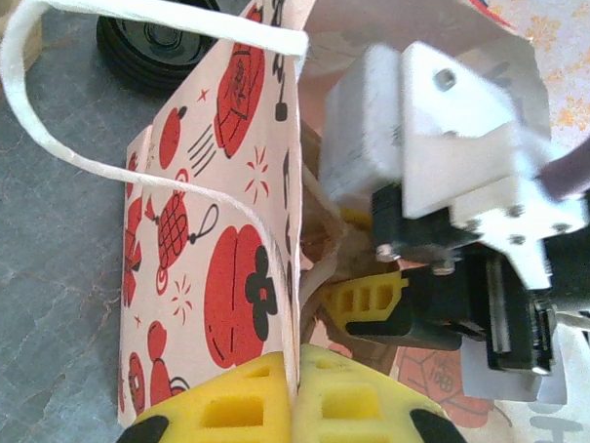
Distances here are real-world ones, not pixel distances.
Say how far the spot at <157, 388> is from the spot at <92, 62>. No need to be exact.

Around 28 centimetres.

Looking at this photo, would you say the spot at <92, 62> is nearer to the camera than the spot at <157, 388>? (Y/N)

N.

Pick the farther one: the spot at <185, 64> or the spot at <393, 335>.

The spot at <185, 64>.

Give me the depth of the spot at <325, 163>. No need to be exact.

Around 11 centimetres.

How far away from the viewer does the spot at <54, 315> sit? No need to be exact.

Around 27 centimetres.

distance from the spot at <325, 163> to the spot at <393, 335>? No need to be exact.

Around 8 centimetres.

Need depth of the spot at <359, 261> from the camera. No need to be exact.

Around 19 centimetres.

